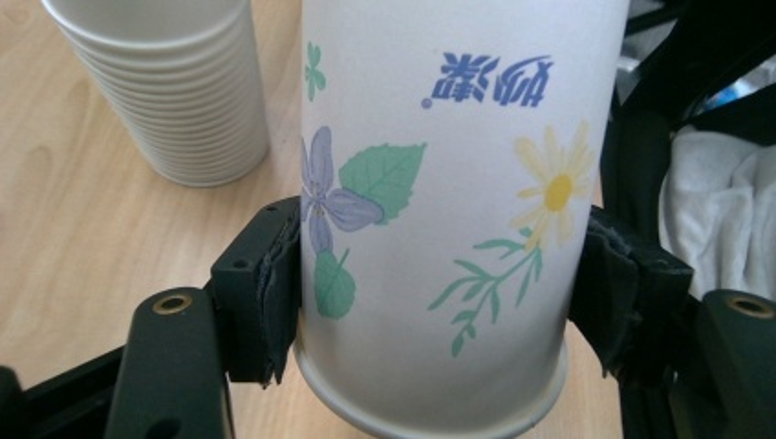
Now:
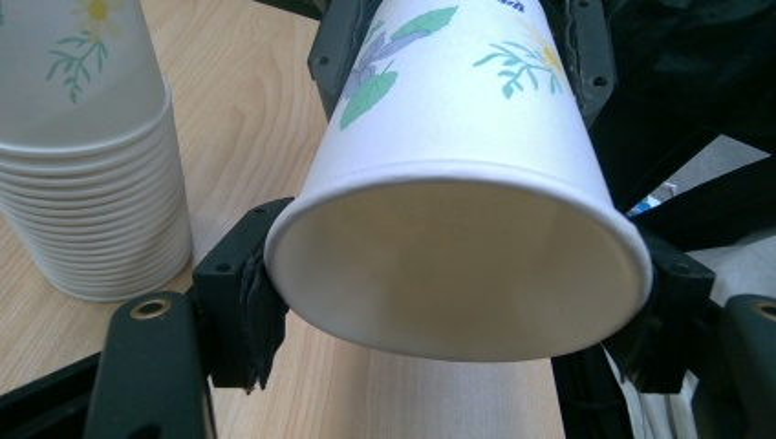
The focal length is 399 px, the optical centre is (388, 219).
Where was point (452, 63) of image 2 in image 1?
moved
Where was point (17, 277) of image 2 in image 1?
[127, 163]
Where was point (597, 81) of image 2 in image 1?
moved
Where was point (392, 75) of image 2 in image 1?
moved
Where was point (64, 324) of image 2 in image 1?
[172, 205]
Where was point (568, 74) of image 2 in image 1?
moved
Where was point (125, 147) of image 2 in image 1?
[211, 42]
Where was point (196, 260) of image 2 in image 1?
[273, 150]
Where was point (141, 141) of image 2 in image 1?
[224, 36]
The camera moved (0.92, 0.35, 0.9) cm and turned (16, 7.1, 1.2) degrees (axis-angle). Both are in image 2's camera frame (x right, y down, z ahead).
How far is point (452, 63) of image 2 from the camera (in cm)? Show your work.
Match in image 1: it moved, so can't triangulate
Depth: about 6.9 cm
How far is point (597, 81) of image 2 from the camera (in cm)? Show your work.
Match in image 1: it moved, so can't triangulate
Depth: about 9.4 cm
